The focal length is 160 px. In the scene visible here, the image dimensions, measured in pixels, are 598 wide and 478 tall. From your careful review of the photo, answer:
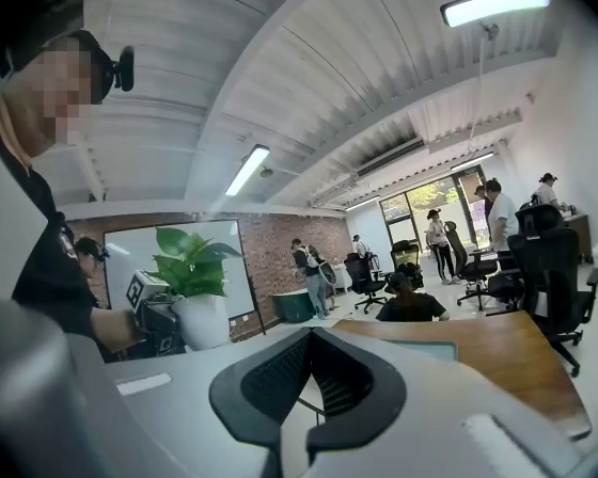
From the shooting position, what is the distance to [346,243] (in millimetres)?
5660

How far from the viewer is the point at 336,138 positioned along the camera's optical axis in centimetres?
221.4

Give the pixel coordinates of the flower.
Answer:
(192, 284)

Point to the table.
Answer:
[508, 357]

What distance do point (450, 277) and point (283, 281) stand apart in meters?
3.701

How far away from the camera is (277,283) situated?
3.424m

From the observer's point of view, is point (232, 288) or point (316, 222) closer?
point (232, 288)

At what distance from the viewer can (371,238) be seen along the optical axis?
5.162 m

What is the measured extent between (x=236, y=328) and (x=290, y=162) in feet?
10.169

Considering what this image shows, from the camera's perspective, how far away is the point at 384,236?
15.969ft

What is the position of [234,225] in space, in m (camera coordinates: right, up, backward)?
(-0.613, 0.131, -1.495)

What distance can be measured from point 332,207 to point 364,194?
46.48 inches

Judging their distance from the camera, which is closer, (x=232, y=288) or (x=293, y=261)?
(x=232, y=288)

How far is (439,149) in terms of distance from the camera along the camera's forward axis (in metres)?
2.401

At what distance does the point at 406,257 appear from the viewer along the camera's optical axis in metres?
2.301

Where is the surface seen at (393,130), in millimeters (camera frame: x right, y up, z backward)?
(1516, 1834, -2162)

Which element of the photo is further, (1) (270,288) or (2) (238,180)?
(1) (270,288)

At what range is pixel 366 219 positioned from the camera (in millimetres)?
5244

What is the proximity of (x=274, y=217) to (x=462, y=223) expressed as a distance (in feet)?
17.340
